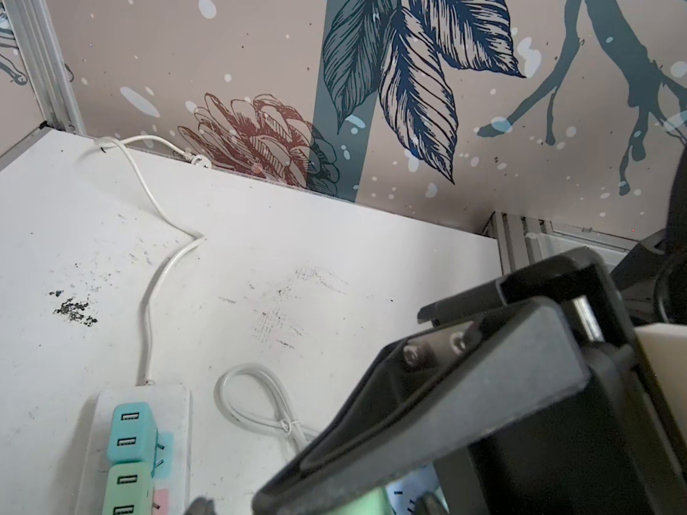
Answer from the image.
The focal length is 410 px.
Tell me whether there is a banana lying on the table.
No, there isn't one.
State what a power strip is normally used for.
Powering several devices from one outlet.
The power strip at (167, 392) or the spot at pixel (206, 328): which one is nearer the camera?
the power strip at (167, 392)
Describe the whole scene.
A white, scuffed tabletop stands against a panel decorated with leaves, a flower and branches. White cables and a power strip with pastel USB adapters lie on the table, and a black gripper reaches in from the right.
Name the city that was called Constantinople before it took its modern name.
The city is Istanbul, in Turkey.
